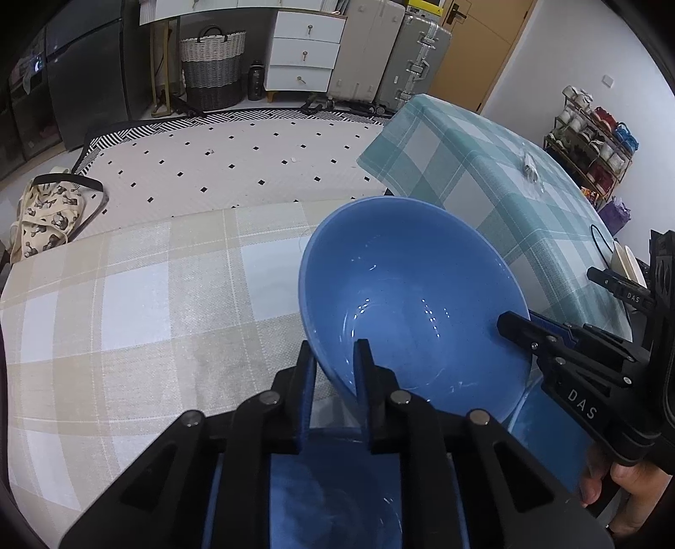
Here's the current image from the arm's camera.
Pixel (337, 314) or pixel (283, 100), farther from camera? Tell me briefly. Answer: Of pixel (337, 314) and pixel (283, 100), the one with the larger depth is pixel (283, 100).
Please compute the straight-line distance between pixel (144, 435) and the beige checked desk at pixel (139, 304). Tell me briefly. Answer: Going straight from pixel (144, 435) to the beige checked desk at pixel (139, 304) covers 111 mm.
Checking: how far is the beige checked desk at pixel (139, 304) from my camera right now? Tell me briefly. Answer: Along the camera's viewing axis, the beige checked desk at pixel (139, 304) is 179 mm out.
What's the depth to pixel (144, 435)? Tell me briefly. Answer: Pixel (144, 435) sits 129 mm from the camera.
